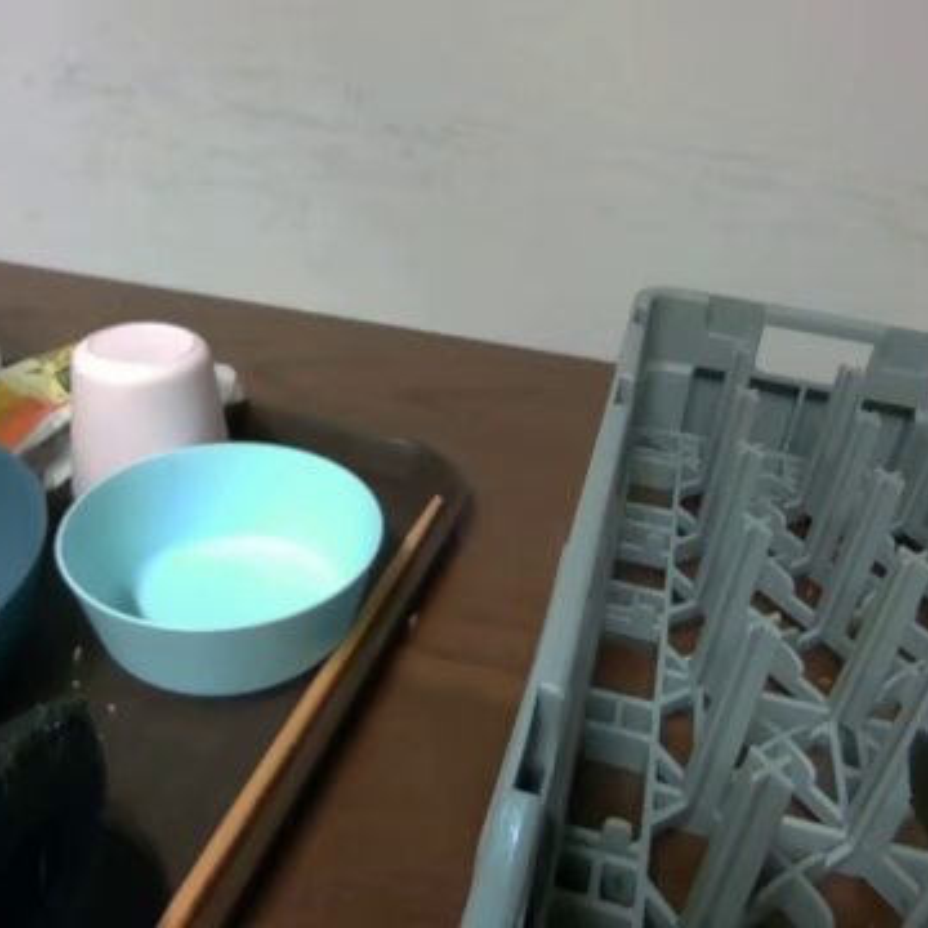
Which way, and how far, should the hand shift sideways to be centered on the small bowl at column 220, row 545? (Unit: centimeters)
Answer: 12.4 centimeters left
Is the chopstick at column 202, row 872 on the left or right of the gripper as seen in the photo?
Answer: left
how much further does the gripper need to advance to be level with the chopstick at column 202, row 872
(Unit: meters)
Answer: 0.097 meters
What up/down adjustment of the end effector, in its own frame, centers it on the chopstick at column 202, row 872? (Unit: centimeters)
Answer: 13.7 centimeters down
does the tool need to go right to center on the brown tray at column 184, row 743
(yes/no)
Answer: no
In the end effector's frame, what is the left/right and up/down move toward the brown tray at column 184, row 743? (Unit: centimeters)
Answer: 10.7 centimeters left, 13.4 centimeters down
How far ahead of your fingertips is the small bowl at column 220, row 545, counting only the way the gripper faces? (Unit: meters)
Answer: 0.250 meters
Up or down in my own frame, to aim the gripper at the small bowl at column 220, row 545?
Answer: down
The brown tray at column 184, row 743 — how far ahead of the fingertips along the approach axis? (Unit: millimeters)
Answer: 145 millimeters
